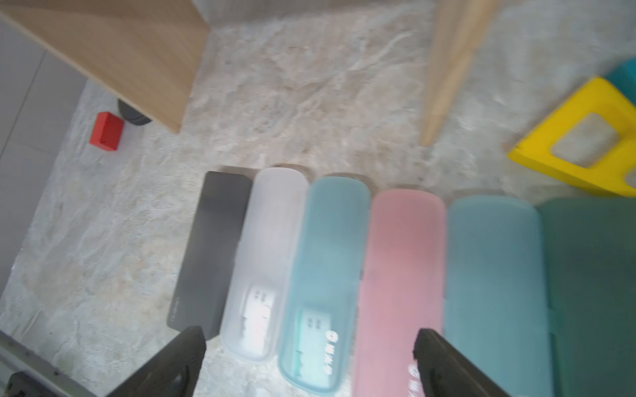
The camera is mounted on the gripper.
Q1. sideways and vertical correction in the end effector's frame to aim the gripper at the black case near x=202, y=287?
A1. It's 138mm to the left and 122mm down in the gripper's frame.

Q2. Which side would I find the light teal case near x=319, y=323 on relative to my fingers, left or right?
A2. The light teal case near x=319, y=323? right.

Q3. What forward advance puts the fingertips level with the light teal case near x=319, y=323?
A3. Roughly 108mm ahead of the tips.

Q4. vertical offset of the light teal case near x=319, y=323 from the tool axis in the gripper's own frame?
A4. Move 130mm down.

